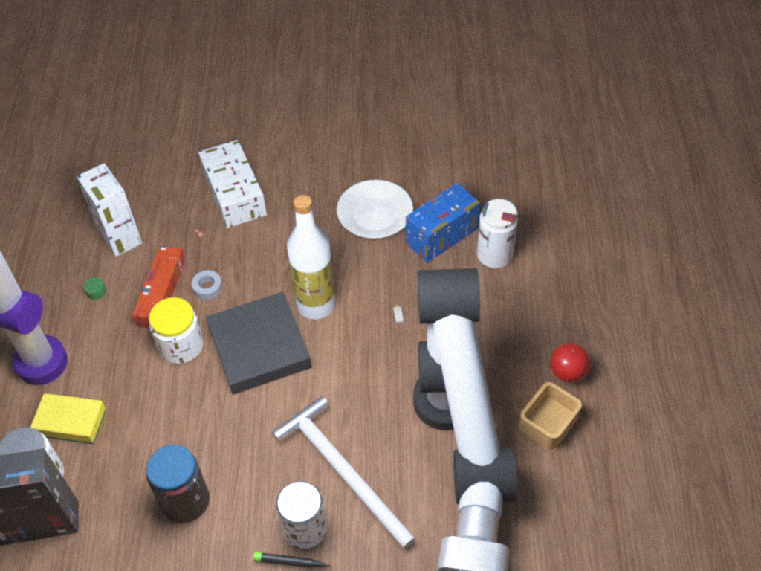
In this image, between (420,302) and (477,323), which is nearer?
(420,302)

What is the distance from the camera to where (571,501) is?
66.81 inches

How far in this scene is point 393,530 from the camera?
1650 millimetres

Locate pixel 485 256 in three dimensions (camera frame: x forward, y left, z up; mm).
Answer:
(1965, -206, 56)

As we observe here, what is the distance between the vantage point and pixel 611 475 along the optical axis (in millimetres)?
1723

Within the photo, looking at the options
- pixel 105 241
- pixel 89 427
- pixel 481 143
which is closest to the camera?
pixel 89 427

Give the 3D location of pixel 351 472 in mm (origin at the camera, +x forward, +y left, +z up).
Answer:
(1710, 50, -318)

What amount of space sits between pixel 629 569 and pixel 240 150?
3.683ft

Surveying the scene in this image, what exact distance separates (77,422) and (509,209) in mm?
878

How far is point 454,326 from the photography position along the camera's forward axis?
5.220 ft

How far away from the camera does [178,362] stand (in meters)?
1.866

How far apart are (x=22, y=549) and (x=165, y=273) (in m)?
0.570

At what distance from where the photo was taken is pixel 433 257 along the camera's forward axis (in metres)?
2.000

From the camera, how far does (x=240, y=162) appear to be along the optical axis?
2.080 meters

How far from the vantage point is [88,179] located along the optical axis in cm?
192.9

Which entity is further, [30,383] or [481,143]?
[481,143]

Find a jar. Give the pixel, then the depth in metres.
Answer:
(175, 330), 1.795 metres

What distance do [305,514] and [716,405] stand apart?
765 millimetres

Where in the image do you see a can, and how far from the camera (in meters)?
[302,514], 1.578 meters
